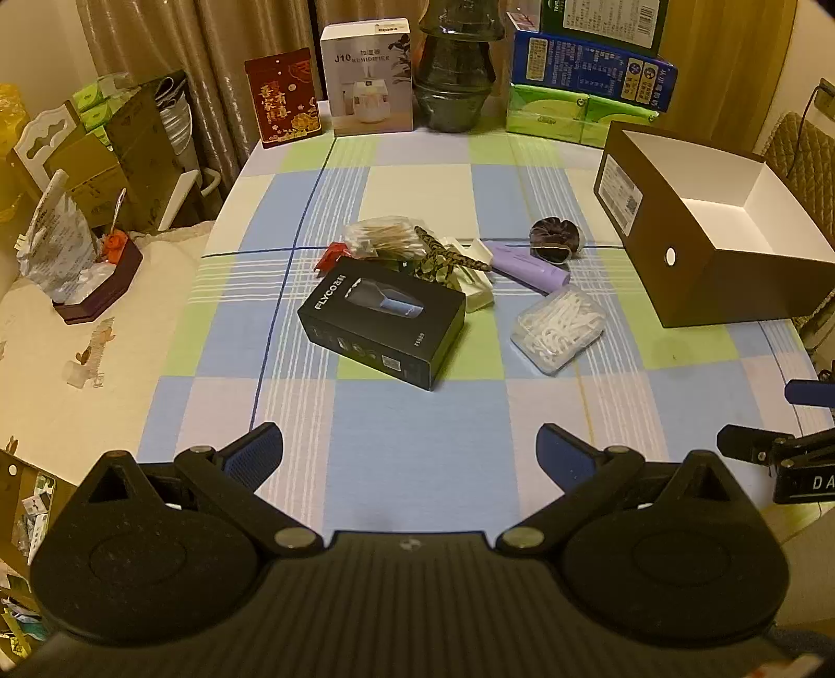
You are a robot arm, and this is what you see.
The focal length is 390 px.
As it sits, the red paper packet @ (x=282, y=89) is 16cm tall.
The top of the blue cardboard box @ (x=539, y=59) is 18cm above the work surface.
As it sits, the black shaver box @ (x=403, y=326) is 4cm tall.
